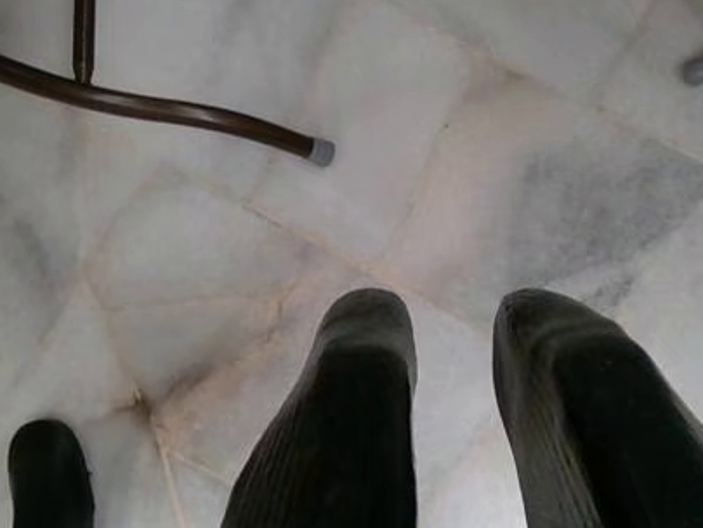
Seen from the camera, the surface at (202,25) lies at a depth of 29.9 inches.
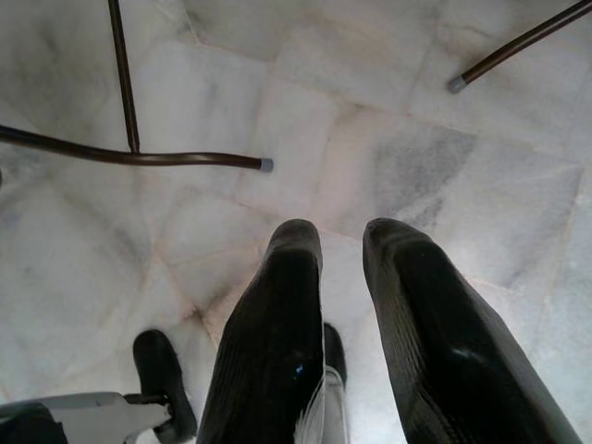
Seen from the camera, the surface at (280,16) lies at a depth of 31.2 inches.
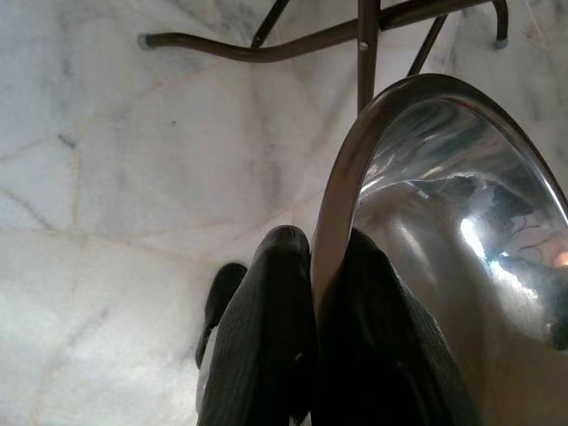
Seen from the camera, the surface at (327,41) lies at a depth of 17.7 inches.
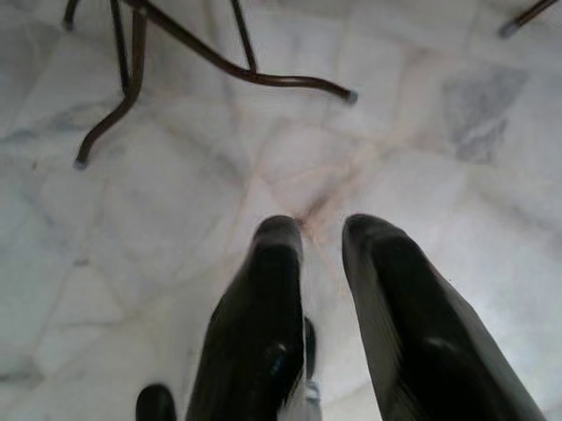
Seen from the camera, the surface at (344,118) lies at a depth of 31.0 inches.
